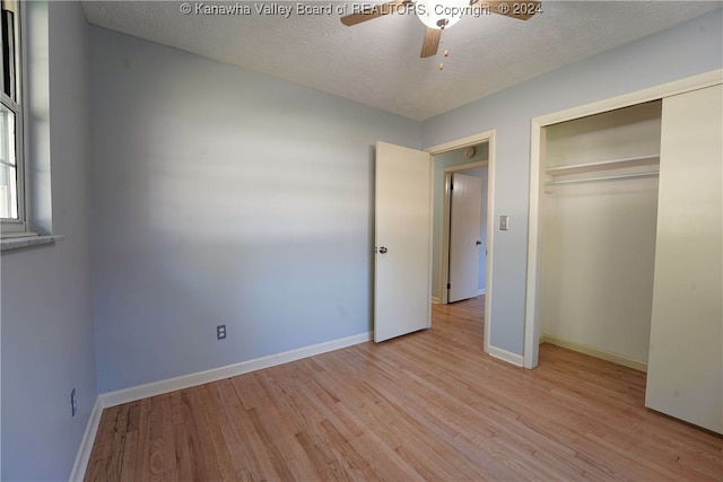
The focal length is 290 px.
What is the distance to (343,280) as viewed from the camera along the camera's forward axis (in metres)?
2.81

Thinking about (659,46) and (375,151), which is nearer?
(659,46)

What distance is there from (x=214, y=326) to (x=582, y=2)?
308cm

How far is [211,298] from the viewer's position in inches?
84.0

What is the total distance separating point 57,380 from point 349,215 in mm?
2167

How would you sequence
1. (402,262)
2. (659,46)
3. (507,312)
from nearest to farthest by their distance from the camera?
(659,46) < (507,312) < (402,262)

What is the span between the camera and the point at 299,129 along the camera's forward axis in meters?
2.48

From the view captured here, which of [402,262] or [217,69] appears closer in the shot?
[217,69]

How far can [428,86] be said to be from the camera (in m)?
2.47

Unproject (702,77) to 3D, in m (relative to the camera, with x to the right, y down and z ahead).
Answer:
(1.92, -0.92, 1.61)

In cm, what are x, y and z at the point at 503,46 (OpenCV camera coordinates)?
(95, -131, 192)

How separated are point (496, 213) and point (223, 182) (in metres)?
2.32

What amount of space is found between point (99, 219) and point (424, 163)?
2.78 meters

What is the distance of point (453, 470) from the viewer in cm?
139

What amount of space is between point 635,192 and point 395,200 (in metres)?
2.01

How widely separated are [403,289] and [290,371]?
4.46 ft

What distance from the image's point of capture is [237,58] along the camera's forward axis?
2092mm

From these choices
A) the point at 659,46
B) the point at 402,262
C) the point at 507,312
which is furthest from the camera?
the point at 402,262

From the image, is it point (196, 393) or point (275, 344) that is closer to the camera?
point (196, 393)

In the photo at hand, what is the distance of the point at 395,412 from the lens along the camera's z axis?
1819 mm

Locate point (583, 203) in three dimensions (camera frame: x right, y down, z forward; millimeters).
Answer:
(2085, -350, 2678)

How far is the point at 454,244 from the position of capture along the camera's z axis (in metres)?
4.37

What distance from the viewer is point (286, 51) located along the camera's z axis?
2000 mm
